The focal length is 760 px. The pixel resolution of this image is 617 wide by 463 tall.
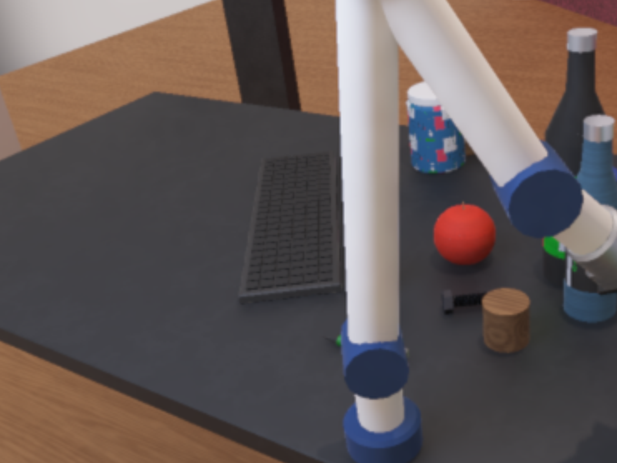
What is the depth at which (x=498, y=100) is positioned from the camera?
52.7cm

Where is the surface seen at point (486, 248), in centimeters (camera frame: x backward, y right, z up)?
(-94.8, 22.5, -2.2)

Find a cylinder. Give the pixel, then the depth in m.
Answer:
(506, 320), 0.795 m

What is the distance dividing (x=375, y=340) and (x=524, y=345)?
25.3 centimetres

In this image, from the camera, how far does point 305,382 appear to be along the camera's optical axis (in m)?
0.825

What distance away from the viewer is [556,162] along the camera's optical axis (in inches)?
21.33

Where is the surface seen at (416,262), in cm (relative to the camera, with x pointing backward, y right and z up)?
(-100.5, 14.4, -4.1)

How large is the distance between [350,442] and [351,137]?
0.980 feet

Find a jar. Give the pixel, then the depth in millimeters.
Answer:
(433, 134), 1192 millimeters

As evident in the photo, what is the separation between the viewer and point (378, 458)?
68.8cm

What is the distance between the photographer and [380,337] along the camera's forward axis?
0.641 m

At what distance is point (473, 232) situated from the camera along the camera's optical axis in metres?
0.936

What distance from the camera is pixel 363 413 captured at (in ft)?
2.268

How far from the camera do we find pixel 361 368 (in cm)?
64.5
